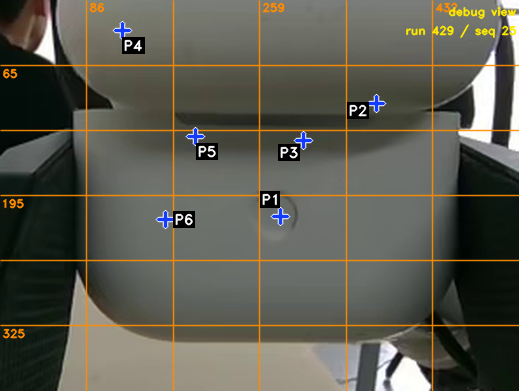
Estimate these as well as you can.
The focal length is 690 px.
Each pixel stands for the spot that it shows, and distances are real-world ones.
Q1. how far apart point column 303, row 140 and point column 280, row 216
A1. 1.0 centimetres

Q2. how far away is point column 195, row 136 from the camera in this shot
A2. 8.5 centimetres

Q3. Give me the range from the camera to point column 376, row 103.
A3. 8.0 centimetres

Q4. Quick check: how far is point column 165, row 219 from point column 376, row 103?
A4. 2.9 centimetres

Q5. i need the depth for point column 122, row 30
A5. 7.3 centimetres

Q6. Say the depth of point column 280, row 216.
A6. 8.7 centimetres

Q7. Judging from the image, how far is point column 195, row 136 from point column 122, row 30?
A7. 1.7 centimetres

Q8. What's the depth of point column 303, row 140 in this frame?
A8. 8.6 centimetres

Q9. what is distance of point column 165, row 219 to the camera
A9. 8.6 centimetres

